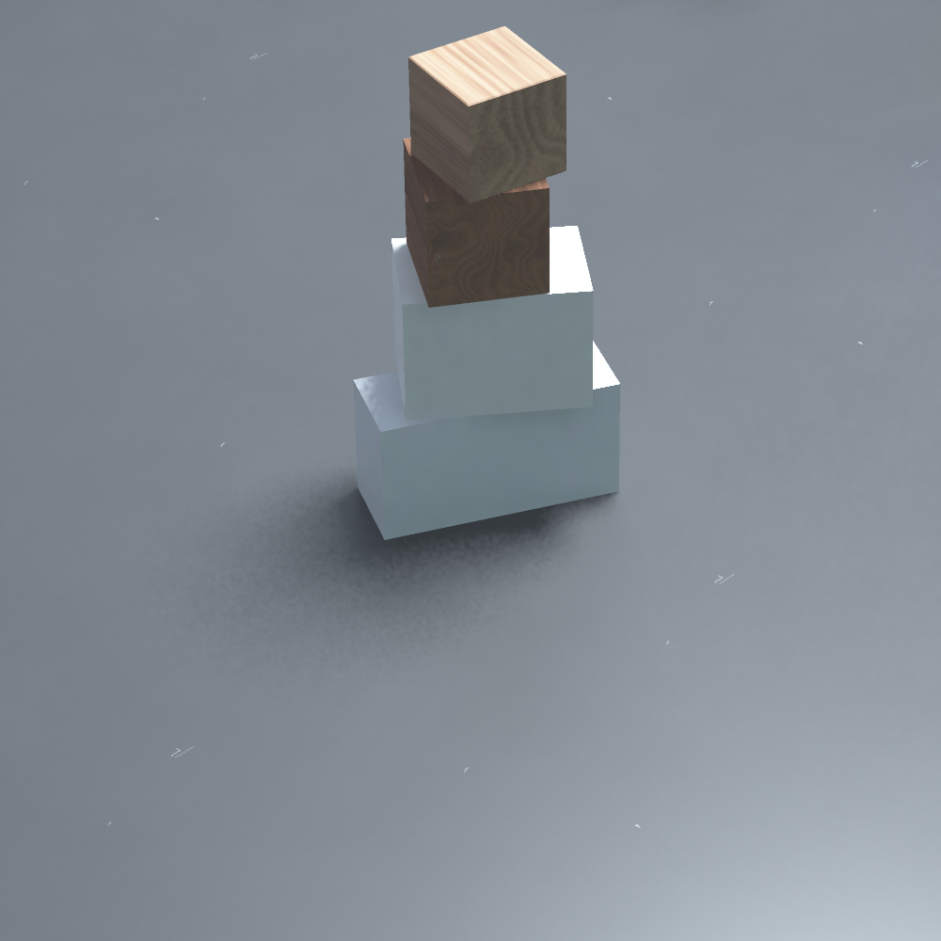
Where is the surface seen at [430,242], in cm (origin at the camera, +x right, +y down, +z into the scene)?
(-1.4, -7.8, 129.9)

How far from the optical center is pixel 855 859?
122.7 centimetres

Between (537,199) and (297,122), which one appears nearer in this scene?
(537,199)

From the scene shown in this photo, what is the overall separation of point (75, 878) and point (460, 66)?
0.303 metres

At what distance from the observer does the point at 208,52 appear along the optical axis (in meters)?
1.656

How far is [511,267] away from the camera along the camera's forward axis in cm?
131.1

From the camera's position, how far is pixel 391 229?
153.7 cm

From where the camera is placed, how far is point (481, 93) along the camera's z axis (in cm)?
127.0

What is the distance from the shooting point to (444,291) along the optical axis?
131.2cm

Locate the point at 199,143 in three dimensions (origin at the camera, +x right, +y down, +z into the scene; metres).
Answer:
(-0.114, -0.138, 1.594)

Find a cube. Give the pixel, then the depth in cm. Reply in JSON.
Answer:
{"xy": [475, 239], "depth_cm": 130.2}

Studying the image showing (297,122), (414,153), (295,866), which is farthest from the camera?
(297,122)

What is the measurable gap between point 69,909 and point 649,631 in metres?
0.236

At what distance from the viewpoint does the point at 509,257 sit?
1.309m

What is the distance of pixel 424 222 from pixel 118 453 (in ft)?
0.600

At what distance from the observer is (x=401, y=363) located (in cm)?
134.7

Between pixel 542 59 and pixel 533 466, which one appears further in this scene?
pixel 533 466

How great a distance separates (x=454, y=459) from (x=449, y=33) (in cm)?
36.1
